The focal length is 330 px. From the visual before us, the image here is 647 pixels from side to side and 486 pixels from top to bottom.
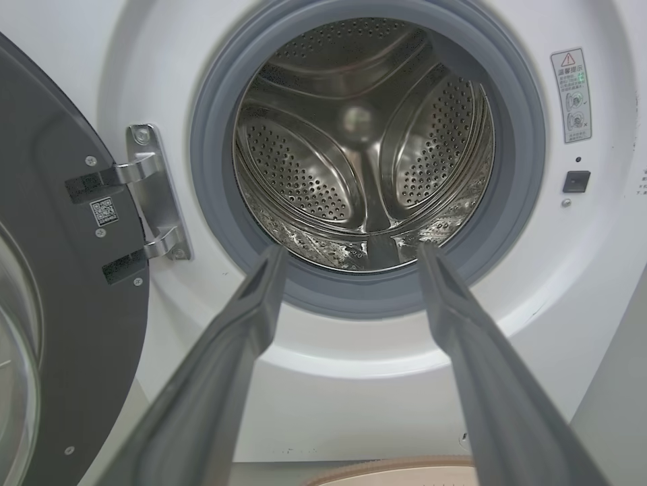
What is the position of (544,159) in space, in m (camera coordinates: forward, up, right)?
(0.298, 0.081, 0.214)

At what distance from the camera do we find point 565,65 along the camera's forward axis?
0.25 metres

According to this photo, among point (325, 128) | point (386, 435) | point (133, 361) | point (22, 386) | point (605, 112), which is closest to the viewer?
point (22, 386)

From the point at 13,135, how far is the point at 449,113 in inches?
25.29

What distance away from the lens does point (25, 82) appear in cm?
22.7

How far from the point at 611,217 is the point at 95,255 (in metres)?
0.47

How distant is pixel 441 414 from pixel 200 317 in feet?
1.16

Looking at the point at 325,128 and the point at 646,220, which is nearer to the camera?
the point at 646,220

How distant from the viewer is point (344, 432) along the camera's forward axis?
1.630 ft

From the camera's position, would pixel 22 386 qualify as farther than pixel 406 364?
No

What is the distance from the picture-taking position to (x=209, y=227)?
0.36 m

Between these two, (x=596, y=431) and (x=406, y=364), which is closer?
(x=406, y=364)

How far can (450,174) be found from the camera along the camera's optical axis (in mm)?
699

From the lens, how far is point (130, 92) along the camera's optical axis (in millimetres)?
299

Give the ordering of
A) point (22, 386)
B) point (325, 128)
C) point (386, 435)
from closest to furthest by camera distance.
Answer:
1. point (22, 386)
2. point (386, 435)
3. point (325, 128)

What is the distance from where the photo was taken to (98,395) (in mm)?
315

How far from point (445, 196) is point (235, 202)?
0.50 metres

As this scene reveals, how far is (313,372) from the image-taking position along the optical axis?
0.43m

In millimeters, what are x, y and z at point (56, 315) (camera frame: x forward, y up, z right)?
(273, -56, -206)

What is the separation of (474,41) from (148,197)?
330mm

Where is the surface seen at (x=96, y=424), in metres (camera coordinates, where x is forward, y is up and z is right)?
(0.318, -0.165, -0.206)

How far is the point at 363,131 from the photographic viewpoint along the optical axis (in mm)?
667

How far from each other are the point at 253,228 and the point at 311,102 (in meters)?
0.36
